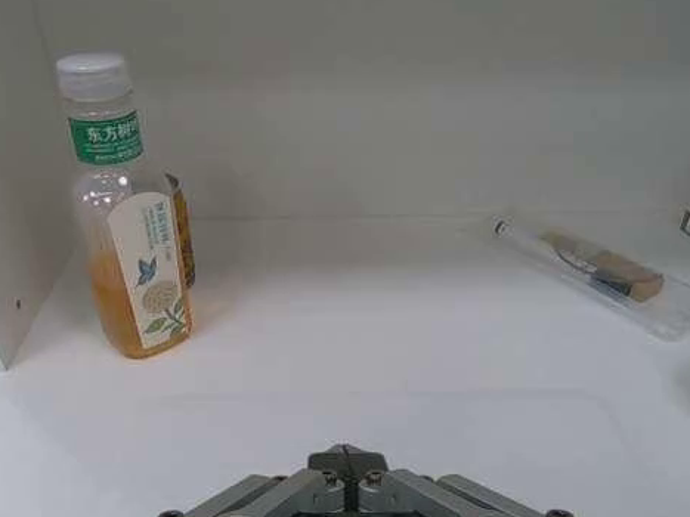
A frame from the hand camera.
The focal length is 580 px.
Could you tell me the width of the white cap?
(a) 2 inches
(b) 1 inch
-> (b) 1 inch
Could you estimate how far the white cap is from the camera?
(a) 26 inches
(b) 12 inches
-> (b) 12 inches
